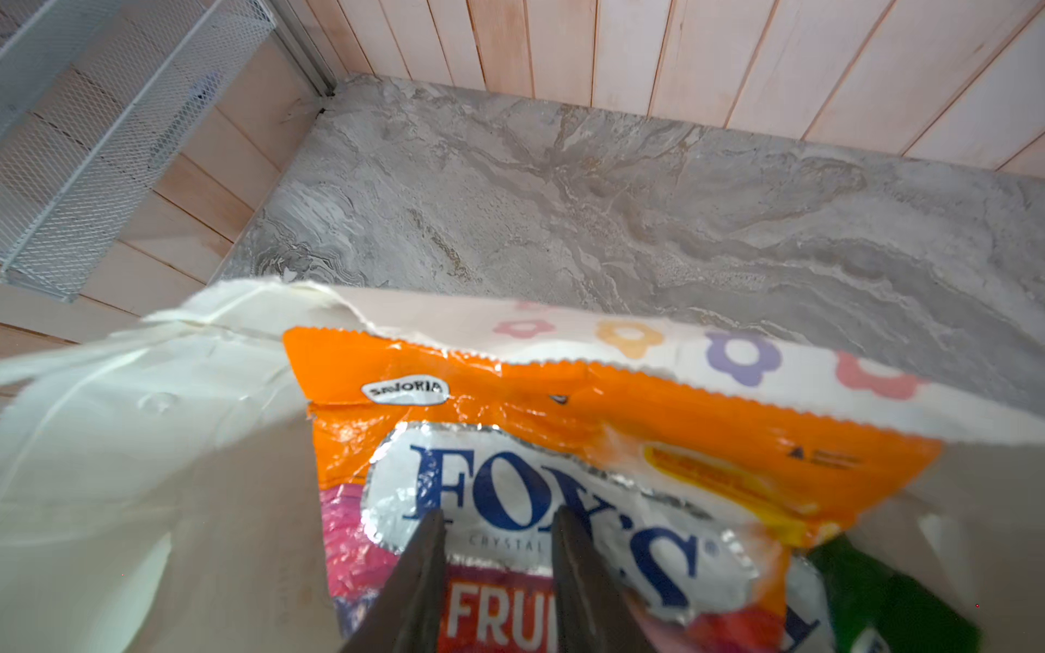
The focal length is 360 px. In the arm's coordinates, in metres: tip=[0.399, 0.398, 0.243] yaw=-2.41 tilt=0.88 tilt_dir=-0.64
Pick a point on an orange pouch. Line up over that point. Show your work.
Orange pouch: at (437, 447)
Where the gripper would land: (503, 530)
Error right in the picture ≈ -0.015 m
Error up in the picture ≈ 0.019 m
Picture right, in the arm's axes = (cos(yaw), sin(yaw)) = (cos(-2.41), sin(-2.41)) = (-0.744, -0.668)
Picture up, in the arm's axes = (-sin(yaw), cos(yaw)) = (0.668, -0.744)
Move = error right × picture right + error up × picture up = -0.015 × (-0.744, -0.668) + 0.019 × (0.668, -0.744) = (0.024, -0.004) m
New position = tip + move = (0.399, 0.398) + (0.024, -0.004) = (0.423, 0.394) m
Length of the move = √(0.024² + (-0.004)²) = 0.024 m
Lined up before moving (within 0.02 m)? 0.024 ≥ 0.02, so no
